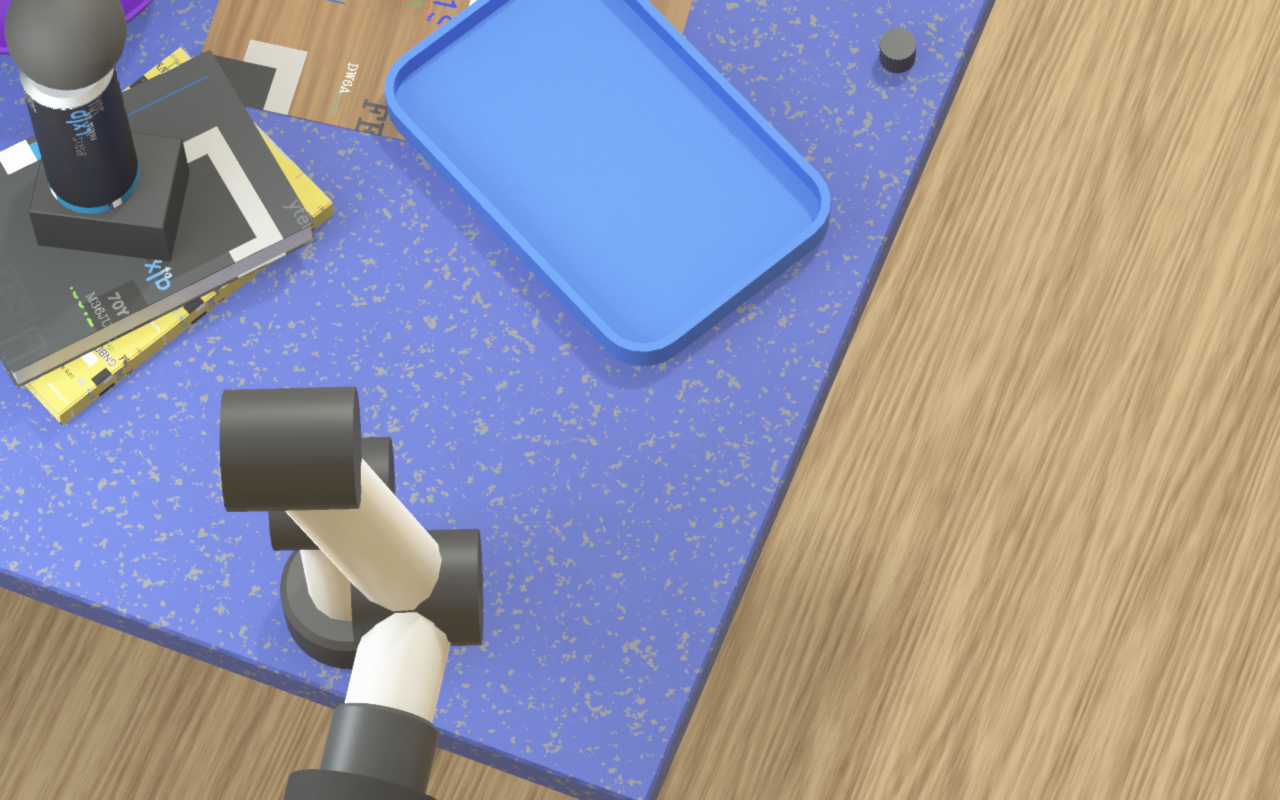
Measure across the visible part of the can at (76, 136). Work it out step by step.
True span ≈ 5.2 cm
Edges: (38, 146), (128, 124)
Span in pixels = sqrt((128 - 38)^2 + (146 - 124)^2) = 93 px
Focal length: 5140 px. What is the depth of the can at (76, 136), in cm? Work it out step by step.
Depth = focal length * true span / span in pixels = 5140 * 5.2 / 93 = 287.4 cm
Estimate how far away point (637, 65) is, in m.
3.08
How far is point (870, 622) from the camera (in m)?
3.79
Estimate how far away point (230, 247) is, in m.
2.99
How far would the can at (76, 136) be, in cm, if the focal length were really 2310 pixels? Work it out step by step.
Depth = focal length * true span / span in pixels = 2310 * 5.2 / 93 = 129.2 cm
